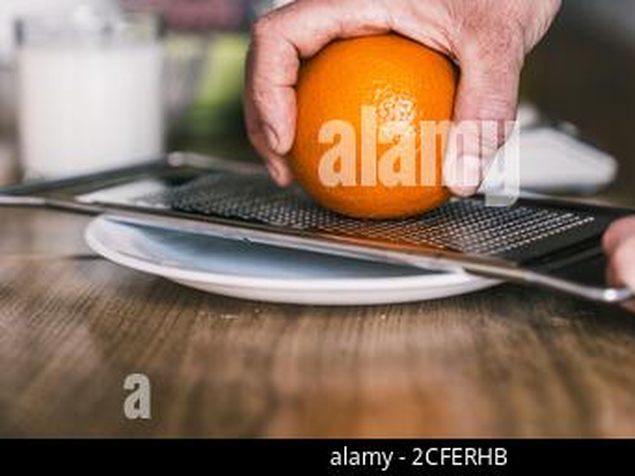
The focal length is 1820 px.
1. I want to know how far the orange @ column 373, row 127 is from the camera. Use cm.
Approximately 77.5 cm.
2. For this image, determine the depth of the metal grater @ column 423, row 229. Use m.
Approximately 0.783 m.
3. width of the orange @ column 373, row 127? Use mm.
Approximately 79 mm.
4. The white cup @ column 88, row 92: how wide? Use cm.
Approximately 8.9 cm.
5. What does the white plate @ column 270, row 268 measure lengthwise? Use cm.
Approximately 17.0 cm.
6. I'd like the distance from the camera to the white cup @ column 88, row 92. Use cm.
Approximately 107.8 cm.
